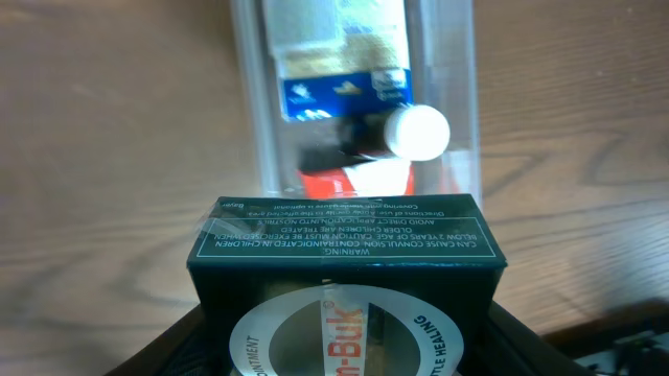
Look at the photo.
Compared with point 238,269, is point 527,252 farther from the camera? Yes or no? yes
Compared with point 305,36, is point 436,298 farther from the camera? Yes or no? no
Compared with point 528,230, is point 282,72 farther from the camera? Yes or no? no
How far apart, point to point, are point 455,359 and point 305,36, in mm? ~204 mm
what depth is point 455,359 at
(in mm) ~76 mm
